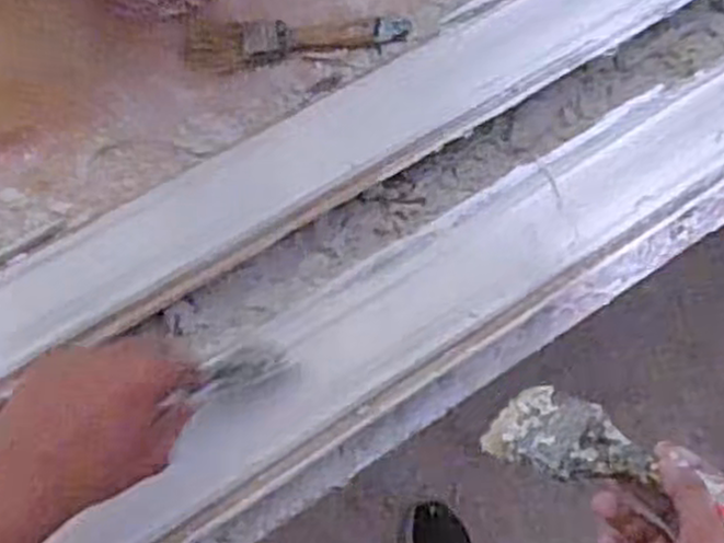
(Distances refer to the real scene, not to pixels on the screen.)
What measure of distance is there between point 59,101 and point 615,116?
0.47m

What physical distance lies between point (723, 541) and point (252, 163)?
39.7cm

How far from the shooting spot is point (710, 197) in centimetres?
71.9

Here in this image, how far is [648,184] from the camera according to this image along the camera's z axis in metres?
0.67

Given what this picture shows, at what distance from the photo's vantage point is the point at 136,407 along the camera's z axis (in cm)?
48.7

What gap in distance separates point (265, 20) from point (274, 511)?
418mm

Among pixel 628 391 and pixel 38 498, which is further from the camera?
pixel 628 391

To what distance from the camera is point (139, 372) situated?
1.637ft

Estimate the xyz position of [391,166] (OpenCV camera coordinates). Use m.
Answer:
(0.023, -0.086, 0.679)

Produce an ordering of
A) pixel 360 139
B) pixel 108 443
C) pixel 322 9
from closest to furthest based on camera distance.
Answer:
1. pixel 108 443
2. pixel 360 139
3. pixel 322 9

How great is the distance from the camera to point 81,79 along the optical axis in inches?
27.87

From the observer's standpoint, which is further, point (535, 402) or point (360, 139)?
point (360, 139)

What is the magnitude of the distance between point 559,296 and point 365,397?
0.18 meters

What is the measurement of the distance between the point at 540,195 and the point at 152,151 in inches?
12.67

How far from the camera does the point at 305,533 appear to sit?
1.32 meters

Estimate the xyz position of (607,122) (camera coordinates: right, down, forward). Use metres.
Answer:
(0.202, -0.124, 0.697)

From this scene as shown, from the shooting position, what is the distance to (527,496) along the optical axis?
4.671ft

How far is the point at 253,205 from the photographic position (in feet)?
2.07

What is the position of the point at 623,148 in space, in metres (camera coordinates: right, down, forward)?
(0.211, -0.101, 0.685)

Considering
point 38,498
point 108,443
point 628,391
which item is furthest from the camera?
point 628,391

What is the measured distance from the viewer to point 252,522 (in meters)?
0.61

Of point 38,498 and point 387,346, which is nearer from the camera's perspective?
point 38,498

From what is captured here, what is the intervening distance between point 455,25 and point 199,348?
0.34m
